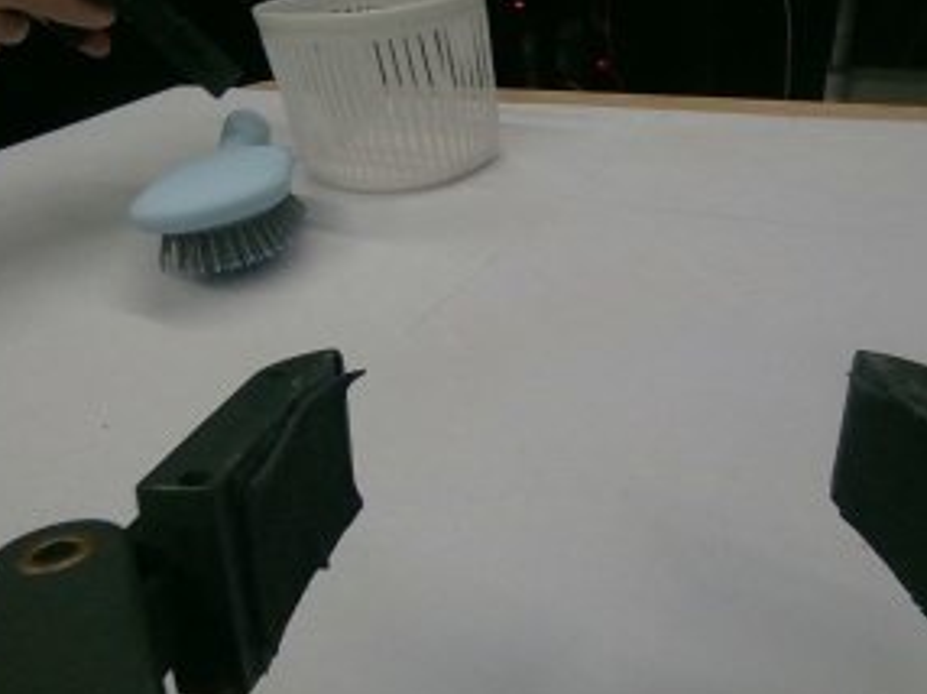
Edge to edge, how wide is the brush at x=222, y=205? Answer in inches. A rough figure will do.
2 inches
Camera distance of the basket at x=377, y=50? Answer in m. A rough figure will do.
0.34 metres
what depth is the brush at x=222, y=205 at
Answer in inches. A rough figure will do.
12 inches
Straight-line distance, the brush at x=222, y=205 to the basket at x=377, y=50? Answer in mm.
115 millimetres
